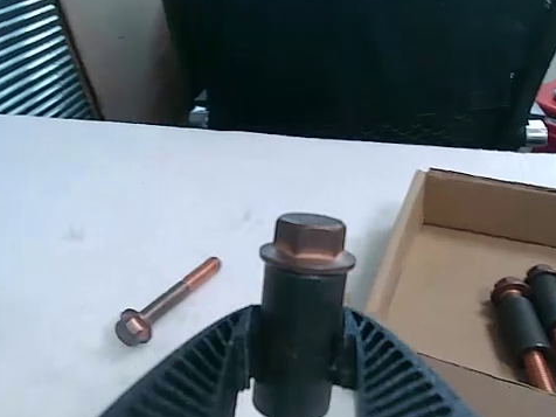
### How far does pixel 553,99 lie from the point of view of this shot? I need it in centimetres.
roughly 132.6 cm

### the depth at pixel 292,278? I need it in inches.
roughly 4.5 in

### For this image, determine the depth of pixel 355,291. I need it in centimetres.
roughly 32.1 cm

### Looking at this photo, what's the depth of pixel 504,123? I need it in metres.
roughly 0.777 m

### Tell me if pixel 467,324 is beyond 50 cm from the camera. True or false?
false

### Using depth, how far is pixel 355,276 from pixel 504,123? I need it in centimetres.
roughly 55.6 cm

